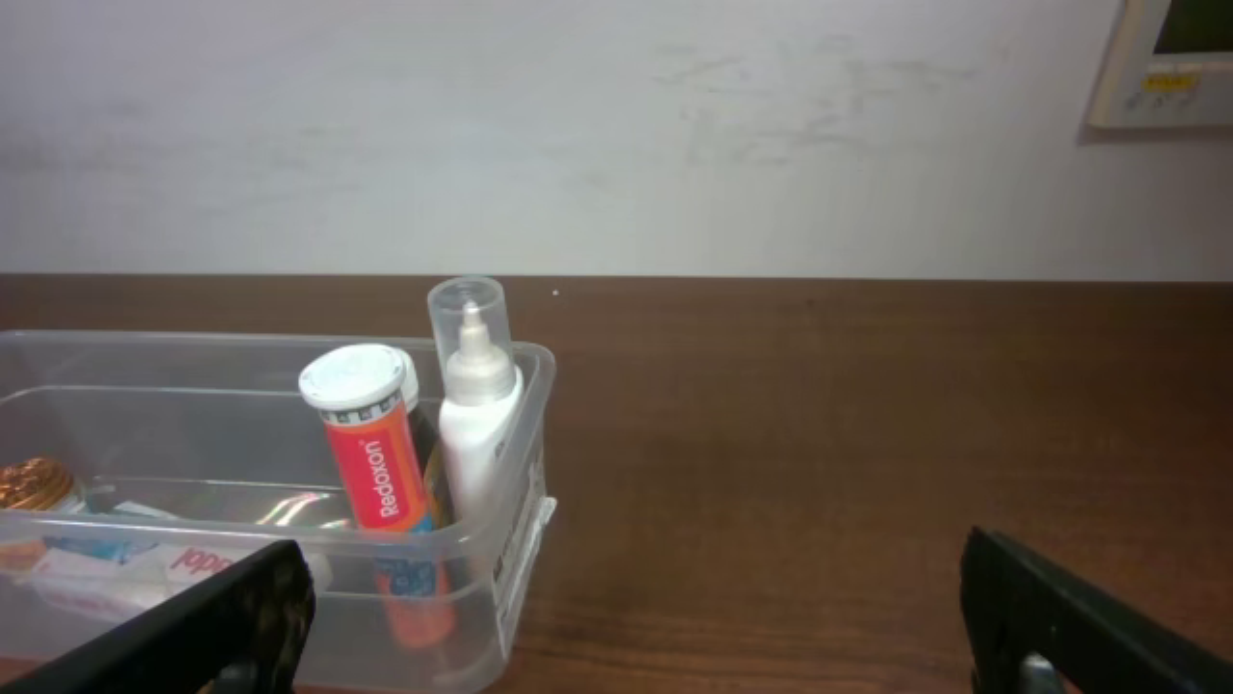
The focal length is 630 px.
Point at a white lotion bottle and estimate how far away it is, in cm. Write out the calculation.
Location: (482, 373)
Opposite edges: (442, 408), (511, 414)
Size in the image = √((511 − 442)² + (414 − 408)²) = 69 px
Real size ≈ 2.9 cm
Depth = focal length × real size ÷ size in the image = 630 × 2.9 ÷ 69 = 26.5 cm
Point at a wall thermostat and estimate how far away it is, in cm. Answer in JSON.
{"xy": [1166, 80], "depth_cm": 48.7}
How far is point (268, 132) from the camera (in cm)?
60.3
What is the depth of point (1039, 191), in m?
0.55
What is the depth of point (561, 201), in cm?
60.9
